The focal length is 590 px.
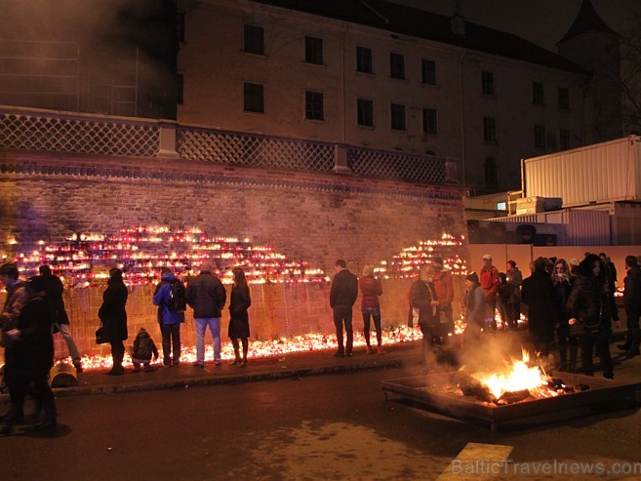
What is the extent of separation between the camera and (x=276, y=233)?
562 inches

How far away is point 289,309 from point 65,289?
5085 mm

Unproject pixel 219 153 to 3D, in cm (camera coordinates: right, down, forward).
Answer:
(-238, -203, 1370)

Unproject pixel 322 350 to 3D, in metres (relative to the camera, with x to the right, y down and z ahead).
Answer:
(0.04, 2.44, 13.02)

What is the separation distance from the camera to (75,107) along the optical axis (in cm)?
1560

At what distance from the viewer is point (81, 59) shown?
1543 centimetres

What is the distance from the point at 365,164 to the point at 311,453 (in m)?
11.1

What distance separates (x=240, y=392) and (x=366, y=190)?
8.17m

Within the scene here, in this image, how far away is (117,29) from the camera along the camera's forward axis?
15.9 metres

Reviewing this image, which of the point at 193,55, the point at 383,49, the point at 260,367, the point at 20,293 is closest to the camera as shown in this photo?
the point at 20,293

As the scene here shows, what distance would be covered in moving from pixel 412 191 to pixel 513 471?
40.1 feet

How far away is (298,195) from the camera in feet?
48.2

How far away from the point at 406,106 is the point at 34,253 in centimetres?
2857

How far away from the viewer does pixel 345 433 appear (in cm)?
646

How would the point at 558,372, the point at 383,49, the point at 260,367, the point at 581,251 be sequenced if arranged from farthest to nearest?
the point at 383,49, the point at 581,251, the point at 260,367, the point at 558,372

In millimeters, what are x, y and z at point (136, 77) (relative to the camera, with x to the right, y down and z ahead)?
(-5123, -4526, 16217)

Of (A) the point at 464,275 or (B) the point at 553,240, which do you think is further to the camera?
(B) the point at 553,240

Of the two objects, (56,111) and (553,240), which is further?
(553,240)

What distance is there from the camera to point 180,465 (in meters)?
5.44

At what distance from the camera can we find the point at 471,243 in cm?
2001

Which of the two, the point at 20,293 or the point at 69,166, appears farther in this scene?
the point at 69,166

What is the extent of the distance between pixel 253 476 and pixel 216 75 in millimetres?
27149

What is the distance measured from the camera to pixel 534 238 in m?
23.1
